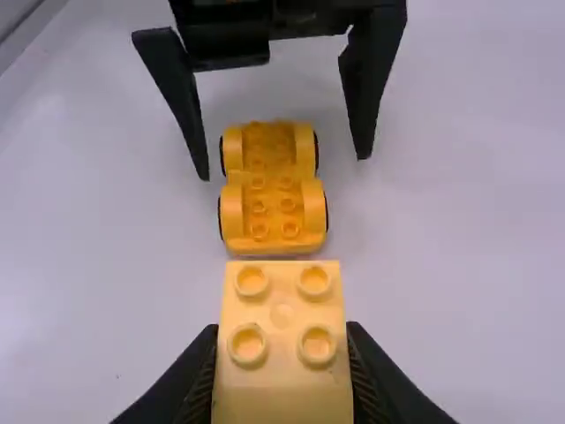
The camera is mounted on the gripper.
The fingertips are 3 inches off the table.
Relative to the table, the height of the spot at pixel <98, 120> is 0 inches.
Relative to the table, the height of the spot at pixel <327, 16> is 3 inches.
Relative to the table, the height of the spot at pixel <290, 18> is 4 inches.
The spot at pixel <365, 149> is 1 inch above the table.
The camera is 7 inches above the table.
